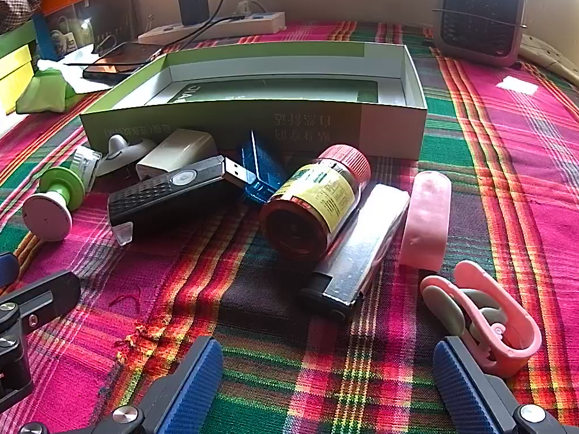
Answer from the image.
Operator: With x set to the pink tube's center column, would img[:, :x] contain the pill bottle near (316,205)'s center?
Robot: yes
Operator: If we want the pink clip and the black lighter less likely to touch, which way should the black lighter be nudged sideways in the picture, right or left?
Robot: left
